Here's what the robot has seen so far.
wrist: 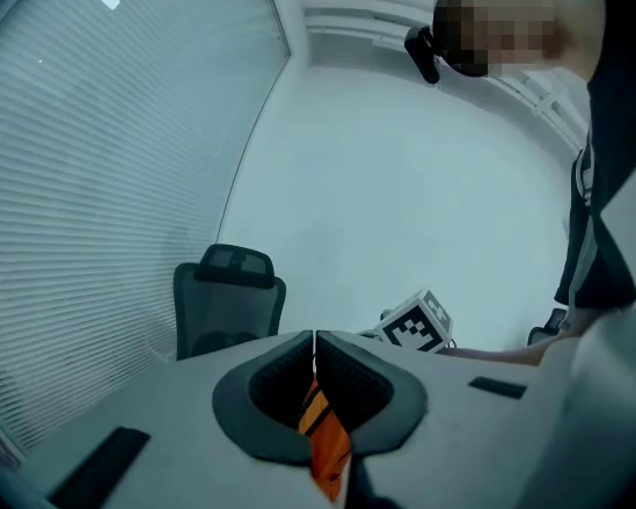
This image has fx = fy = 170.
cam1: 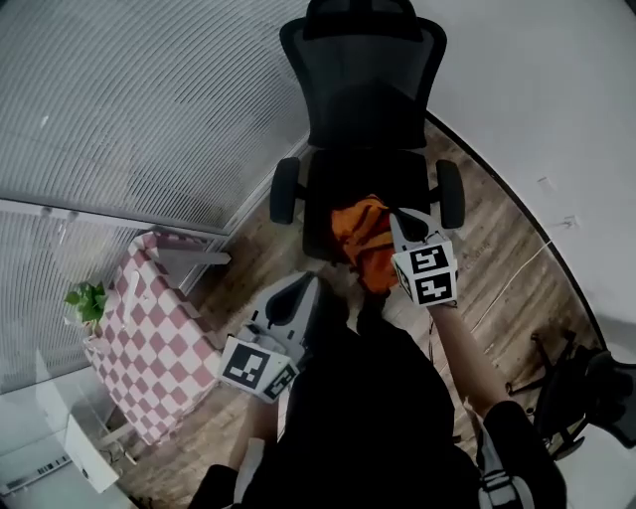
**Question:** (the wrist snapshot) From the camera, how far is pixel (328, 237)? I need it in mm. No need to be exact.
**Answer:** 938

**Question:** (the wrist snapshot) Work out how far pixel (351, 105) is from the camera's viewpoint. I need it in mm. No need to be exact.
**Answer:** 982

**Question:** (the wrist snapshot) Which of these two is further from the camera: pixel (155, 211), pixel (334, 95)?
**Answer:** pixel (334, 95)

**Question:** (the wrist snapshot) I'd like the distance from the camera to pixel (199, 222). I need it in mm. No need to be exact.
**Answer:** 734

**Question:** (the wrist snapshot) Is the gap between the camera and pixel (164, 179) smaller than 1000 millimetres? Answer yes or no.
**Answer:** yes

